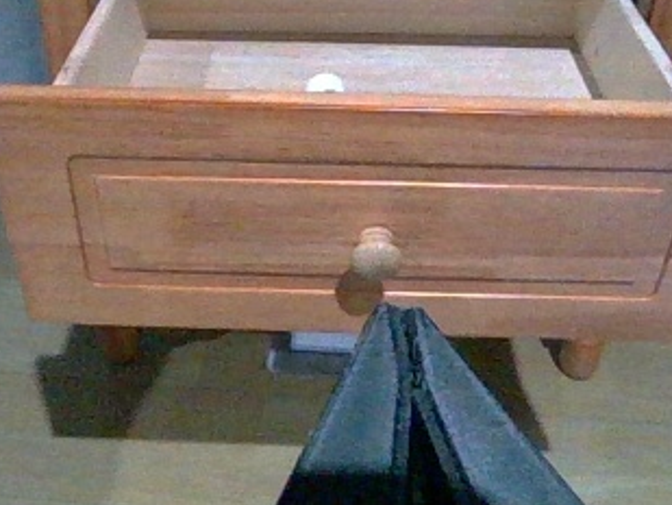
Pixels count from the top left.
[INFO] camera depth of point (x=581, y=279): 0.459 m.
[INFO] the drawer at (x=377, y=201) depth estimate: 0.425 m.
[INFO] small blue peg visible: NO.
[INFO] point (x=355, y=66) depth from viewpoint: 0.595 m.
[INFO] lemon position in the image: No lemon in this image.
